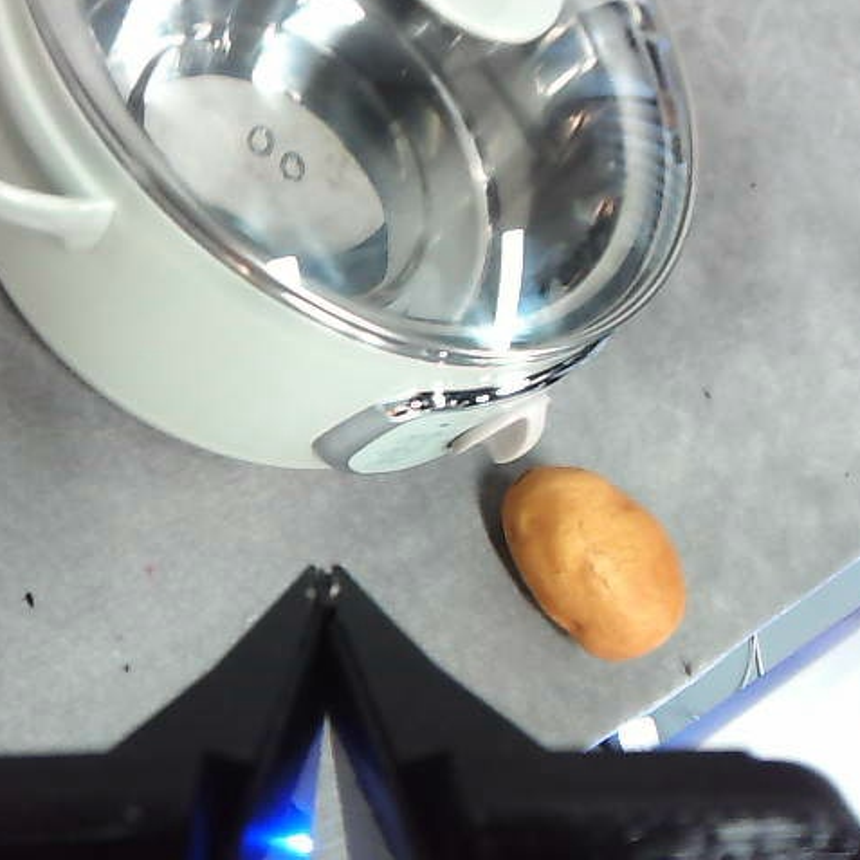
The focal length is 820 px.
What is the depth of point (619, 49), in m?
0.33
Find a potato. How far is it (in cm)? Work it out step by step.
Pixel: (595, 561)
Edges: (516, 482), (669, 635)
Apparent size = √((669 - 516)² + (635 - 482)²) = 216 px
Actual size ≈ 9.3 cm
Depth = focal length × actual size / apparent size = 820 × 9.3 / 216 = 35.3 cm
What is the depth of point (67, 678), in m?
0.28
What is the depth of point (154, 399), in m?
0.27
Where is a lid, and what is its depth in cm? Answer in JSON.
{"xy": [460, 197], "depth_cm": 38.1}
